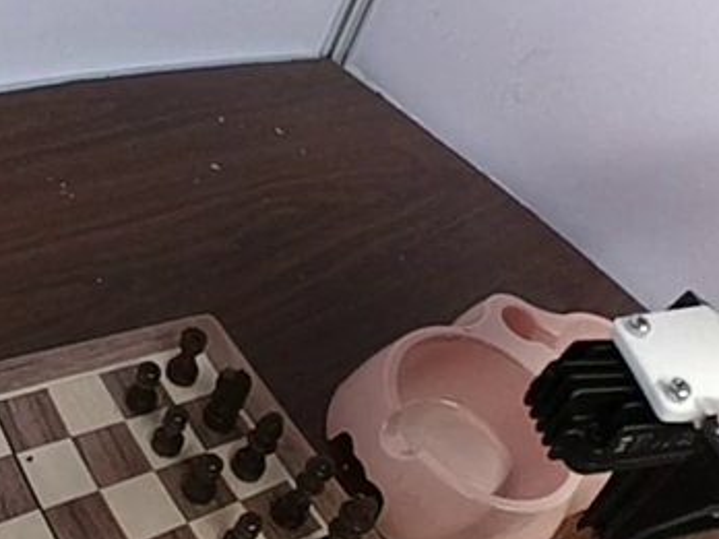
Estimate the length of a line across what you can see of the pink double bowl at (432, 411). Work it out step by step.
Real span ≈ 14.5 cm
Edge pixels: (441, 326), (551, 537)
Apparent span = √((551 − 441)² + (537 − 326)²) = 238 px
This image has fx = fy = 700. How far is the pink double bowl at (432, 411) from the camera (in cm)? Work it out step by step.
Depth = focal length × real span ÷ apparent span = 700 × 14.5 ÷ 238 = 42.6 cm
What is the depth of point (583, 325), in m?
0.513
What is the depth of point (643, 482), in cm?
24.3
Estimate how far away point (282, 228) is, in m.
0.538
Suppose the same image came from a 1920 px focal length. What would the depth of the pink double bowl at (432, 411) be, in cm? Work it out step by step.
Depth = focal length × real span ÷ apparent span = 1920 × 14.5 ÷ 238 = 117.0 cm
